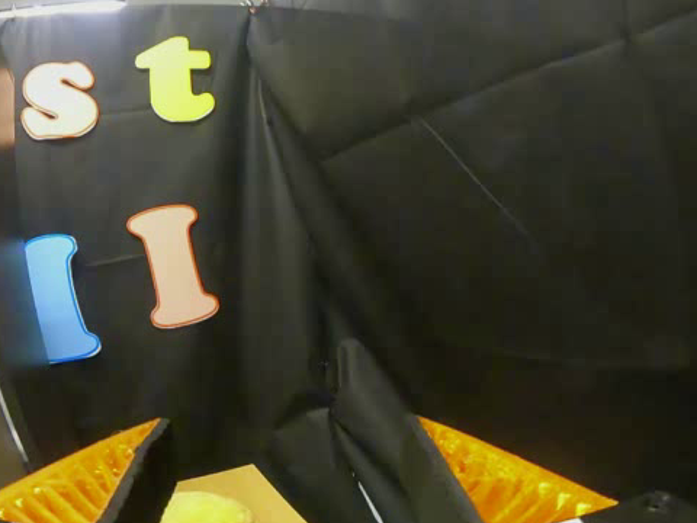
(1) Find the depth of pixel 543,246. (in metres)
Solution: about 0.453 m
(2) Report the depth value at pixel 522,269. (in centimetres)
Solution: about 49.1 cm
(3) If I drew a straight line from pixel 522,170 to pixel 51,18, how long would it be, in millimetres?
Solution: about 1114 mm
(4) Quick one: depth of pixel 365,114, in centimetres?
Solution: about 68.6 cm
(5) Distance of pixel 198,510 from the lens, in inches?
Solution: about 22.2 in
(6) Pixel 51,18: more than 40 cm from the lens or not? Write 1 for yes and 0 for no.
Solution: 1
